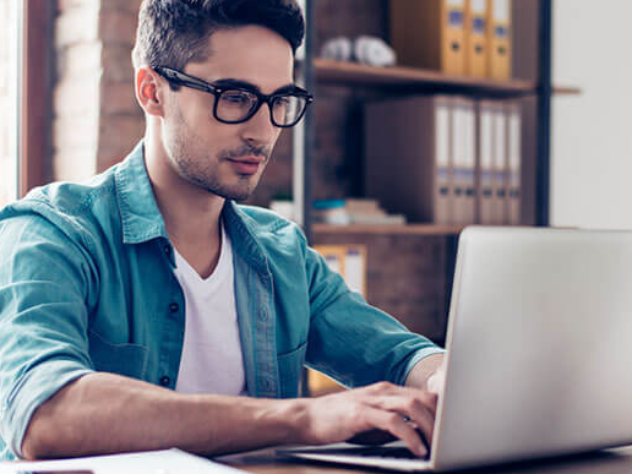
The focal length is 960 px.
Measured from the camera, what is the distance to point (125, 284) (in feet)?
4.54

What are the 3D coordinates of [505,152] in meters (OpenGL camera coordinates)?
(0.65, 0.29, -3.29)

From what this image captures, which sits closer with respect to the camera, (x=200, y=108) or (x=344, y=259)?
(x=200, y=108)

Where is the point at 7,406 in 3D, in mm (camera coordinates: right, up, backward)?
(-345, -189, -1074)

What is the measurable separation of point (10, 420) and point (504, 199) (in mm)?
2480

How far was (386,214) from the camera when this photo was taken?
3.14m

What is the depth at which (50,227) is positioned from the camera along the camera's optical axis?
4.29ft

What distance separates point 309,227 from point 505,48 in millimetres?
1032

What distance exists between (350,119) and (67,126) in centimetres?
106

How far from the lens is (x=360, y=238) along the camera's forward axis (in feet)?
11.2

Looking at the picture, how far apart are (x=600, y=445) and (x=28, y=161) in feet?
6.86

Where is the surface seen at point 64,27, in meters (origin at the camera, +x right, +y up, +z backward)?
(-0.74, 0.61, -2.81)

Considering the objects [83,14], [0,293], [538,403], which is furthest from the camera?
[83,14]

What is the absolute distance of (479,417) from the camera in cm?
93

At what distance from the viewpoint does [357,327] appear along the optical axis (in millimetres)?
1575

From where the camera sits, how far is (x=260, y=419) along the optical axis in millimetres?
1024

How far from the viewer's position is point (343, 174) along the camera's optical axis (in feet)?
11.2

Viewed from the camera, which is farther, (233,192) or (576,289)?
(233,192)

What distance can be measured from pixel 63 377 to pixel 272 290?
0.53 meters

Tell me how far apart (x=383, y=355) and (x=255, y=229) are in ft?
1.01

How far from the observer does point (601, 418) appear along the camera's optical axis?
3.54 ft

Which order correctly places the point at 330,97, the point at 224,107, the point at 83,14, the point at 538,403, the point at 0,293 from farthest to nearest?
the point at 330,97
the point at 83,14
the point at 224,107
the point at 0,293
the point at 538,403

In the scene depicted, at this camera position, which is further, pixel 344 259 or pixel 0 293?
pixel 344 259
